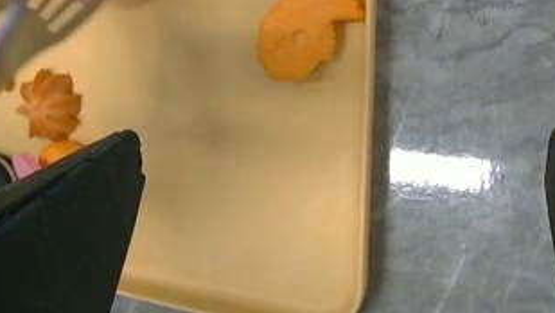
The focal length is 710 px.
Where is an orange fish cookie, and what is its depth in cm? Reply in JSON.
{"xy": [297, 31], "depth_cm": 32.5}
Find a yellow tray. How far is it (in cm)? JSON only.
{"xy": [252, 231], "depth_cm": 36.3}
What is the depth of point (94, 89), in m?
0.40
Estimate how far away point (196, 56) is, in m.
0.37
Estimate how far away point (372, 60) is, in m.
0.32
